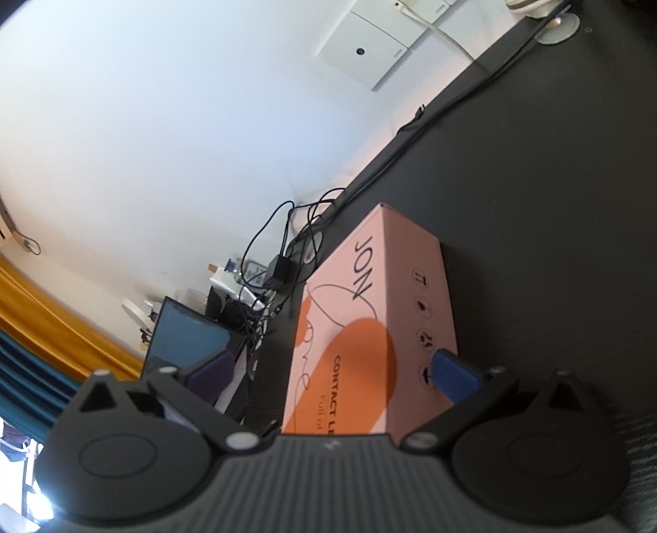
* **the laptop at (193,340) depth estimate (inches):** 28.5
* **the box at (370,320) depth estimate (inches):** 6.2
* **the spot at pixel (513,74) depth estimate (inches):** 7.8
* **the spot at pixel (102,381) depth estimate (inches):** 2.8
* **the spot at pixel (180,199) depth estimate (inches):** 24.7
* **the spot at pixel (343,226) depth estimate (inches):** 17.1
